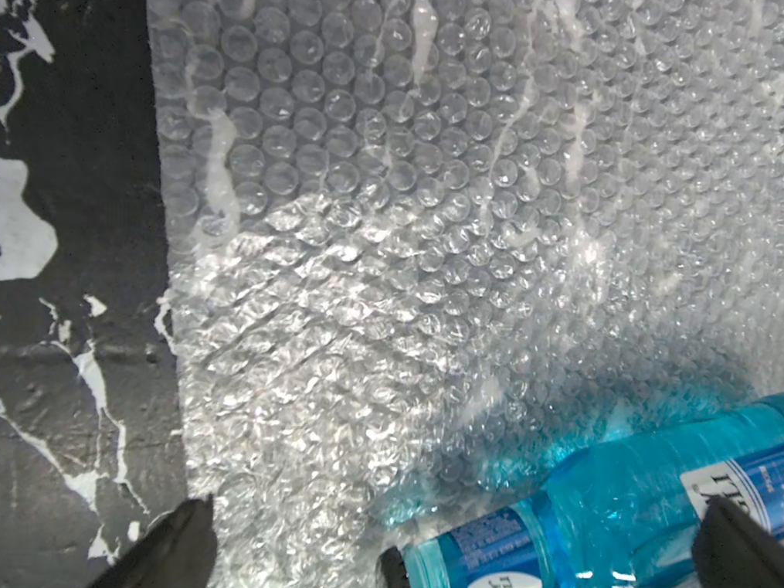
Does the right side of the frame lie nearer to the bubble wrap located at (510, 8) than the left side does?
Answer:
yes
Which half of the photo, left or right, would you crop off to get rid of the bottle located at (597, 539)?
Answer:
right
